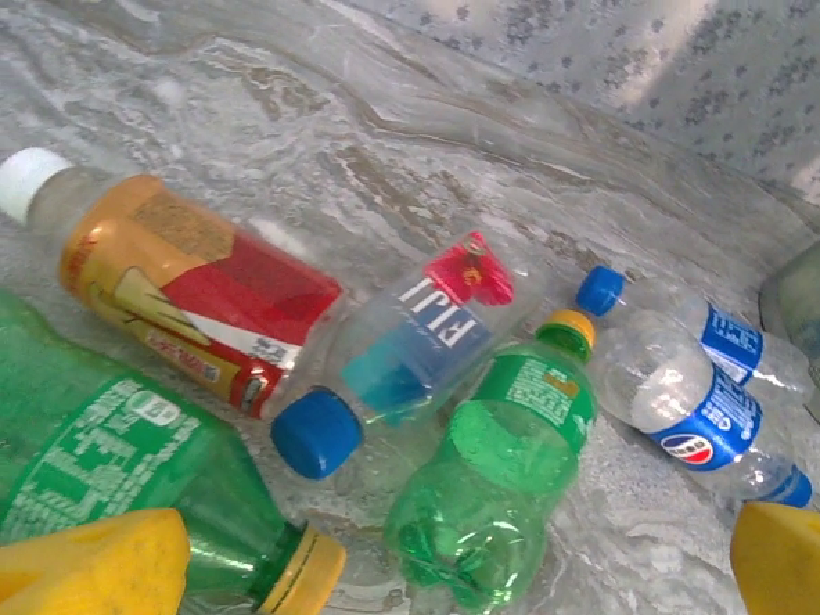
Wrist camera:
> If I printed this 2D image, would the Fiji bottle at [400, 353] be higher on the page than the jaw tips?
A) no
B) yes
B) yes
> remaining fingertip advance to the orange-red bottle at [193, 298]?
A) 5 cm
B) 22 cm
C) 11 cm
C) 11 cm
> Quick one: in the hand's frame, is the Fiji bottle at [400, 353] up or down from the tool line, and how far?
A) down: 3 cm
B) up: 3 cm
A) down: 3 cm
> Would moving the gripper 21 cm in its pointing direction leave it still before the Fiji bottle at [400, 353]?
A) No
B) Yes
A) No
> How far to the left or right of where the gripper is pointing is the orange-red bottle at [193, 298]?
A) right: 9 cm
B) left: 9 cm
B) left: 9 cm
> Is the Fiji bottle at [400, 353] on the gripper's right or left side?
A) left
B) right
A) left
